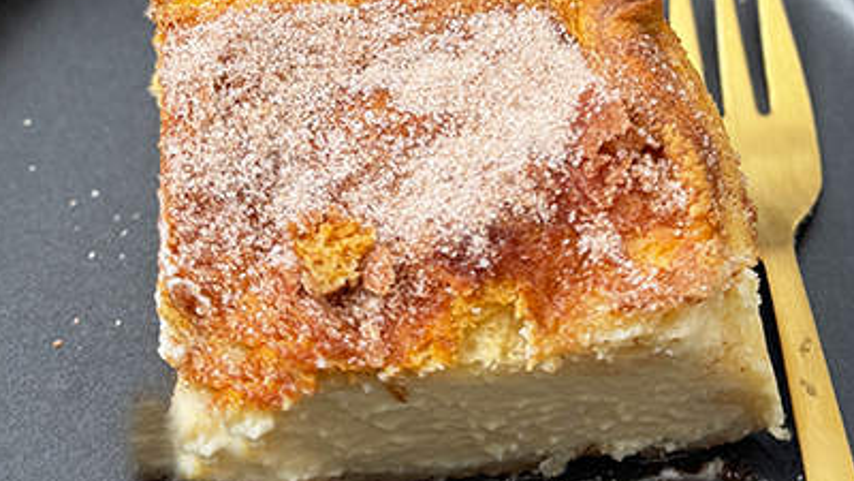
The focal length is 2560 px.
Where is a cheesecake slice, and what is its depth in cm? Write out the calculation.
Position in the image: (445, 227)
Opposite edges: (163, 184), (752, 281)
Apparent size = √((752 − 163)² + (281 − 184)²) = 597 px
Physical size ≈ 9.6 cm
Distance from the camera = focal length × physical size / apparent size = 2560 × 9.6 / 597 = 41.2 cm
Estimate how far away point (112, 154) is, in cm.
46.2
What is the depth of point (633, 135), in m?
0.42
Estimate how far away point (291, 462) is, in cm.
41.3
